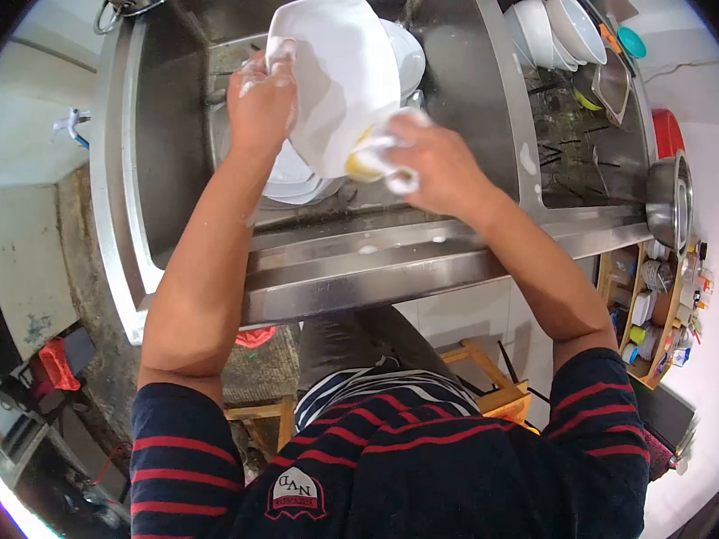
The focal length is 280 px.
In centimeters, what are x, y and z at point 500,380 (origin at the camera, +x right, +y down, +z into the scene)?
(65.0, 51.0, 108.5)

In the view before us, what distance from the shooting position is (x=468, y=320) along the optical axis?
147.1cm

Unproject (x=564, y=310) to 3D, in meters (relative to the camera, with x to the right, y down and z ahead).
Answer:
(0.234, 0.045, 0.250)

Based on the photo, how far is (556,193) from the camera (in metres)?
0.560

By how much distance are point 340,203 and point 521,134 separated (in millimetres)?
370

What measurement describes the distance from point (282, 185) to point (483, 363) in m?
1.196

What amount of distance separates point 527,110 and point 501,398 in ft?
3.617

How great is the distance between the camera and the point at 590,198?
552 mm

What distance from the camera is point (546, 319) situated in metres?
0.281

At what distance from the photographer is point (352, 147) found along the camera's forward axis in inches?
11.92

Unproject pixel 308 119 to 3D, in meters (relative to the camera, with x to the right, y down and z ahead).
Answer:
(-0.054, -0.158, 0.257)

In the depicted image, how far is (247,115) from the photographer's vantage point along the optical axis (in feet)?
0.631

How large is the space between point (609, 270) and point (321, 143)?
2248 millimetres

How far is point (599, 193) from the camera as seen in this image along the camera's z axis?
1.772 ft

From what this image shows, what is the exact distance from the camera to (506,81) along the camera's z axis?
0.286 metres

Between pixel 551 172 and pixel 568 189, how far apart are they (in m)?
0.078

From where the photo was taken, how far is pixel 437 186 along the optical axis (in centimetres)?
25.5
